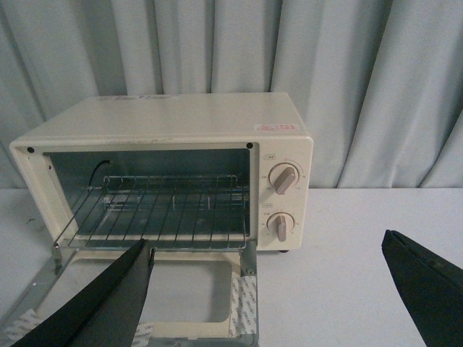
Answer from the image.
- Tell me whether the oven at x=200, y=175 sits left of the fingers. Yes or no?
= Yes
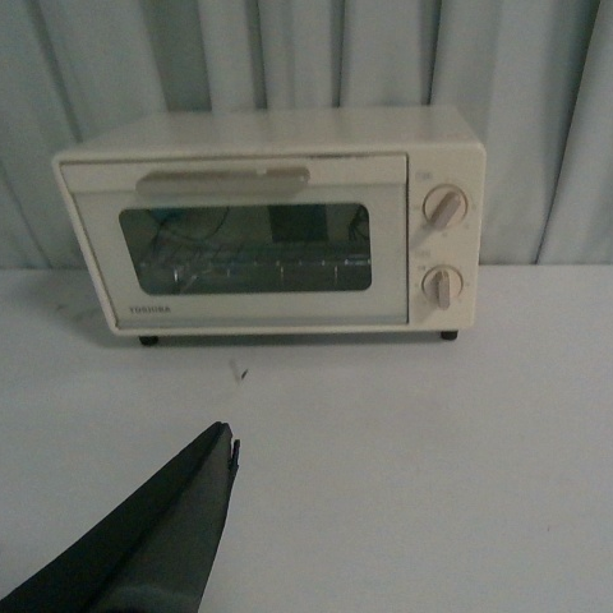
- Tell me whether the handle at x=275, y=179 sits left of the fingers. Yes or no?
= Yes
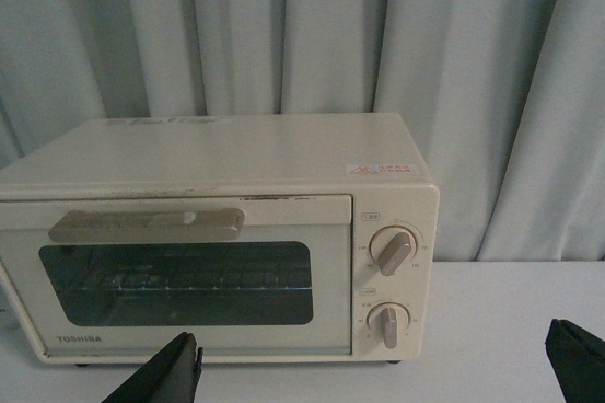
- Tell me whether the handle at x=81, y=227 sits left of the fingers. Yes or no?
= Yes
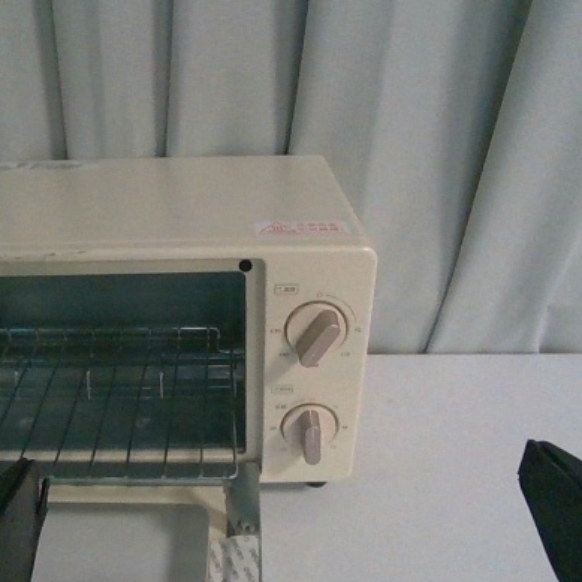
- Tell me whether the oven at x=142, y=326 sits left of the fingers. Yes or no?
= Yes
